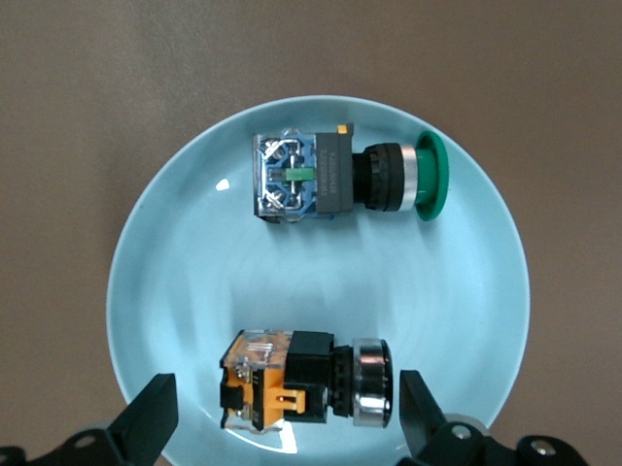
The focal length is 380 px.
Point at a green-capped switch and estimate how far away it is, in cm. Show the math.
Position in the image: (340, 178)
Edges: (254, 174), (448, 171)
Span in pixels = sqrt((448 - 254)^2 + (174 - 171)^2) = 194 px
Physical span ≈ 7.8 cm
Distance = focal length * physical span / span in pixels = 380 * 7.8 / 194 = 15.3 cm
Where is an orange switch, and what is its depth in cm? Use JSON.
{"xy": [306, 379], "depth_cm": 14.5}
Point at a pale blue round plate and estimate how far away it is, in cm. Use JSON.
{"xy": [175, 233], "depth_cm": 16.9}
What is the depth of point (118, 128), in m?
0.171
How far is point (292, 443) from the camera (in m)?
0.180
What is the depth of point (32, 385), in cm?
17.0
